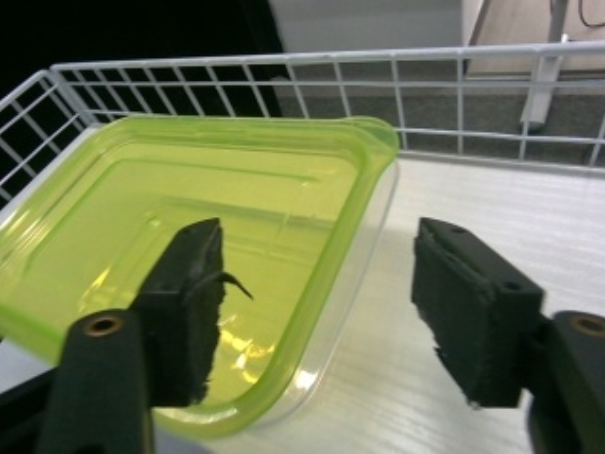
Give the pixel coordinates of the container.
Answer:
(197, 214)

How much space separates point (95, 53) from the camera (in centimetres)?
113.4

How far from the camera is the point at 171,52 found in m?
1.33

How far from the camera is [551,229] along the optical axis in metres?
0.15

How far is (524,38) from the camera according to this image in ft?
5.33

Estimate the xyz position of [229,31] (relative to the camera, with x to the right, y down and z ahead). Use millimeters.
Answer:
(-252, -675, 1401)

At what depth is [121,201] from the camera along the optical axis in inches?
7.10

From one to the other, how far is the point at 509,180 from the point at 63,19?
4.059 feet

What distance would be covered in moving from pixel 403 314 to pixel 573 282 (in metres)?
0.06

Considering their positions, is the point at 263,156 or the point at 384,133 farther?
the point at 263,156

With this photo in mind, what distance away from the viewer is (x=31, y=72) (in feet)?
3.32

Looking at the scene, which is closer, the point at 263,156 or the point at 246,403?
the point at 246,403

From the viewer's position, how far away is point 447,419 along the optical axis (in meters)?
0.12

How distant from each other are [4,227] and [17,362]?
0.38 meters

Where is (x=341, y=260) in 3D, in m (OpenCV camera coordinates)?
(0.010, 0.009, 0.111)

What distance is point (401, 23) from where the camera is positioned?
157.4 cm

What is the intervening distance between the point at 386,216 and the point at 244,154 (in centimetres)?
6.6
